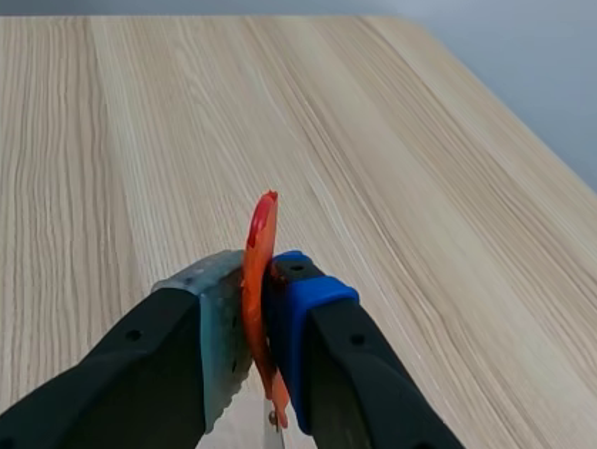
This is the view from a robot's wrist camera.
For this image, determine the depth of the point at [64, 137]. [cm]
44.2
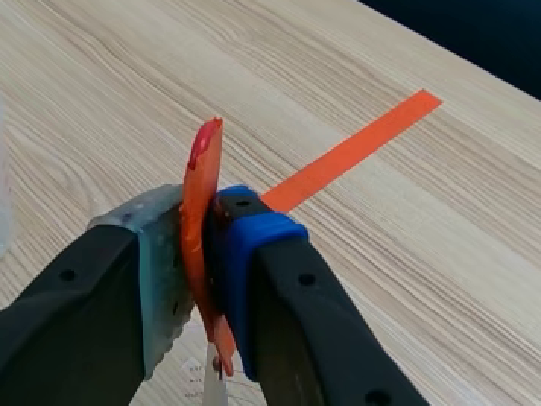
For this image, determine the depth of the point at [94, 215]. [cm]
34.3
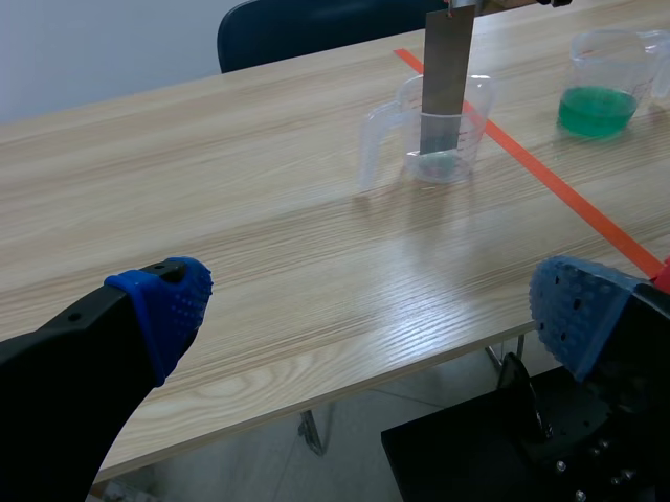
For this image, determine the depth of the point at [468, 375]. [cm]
105.0
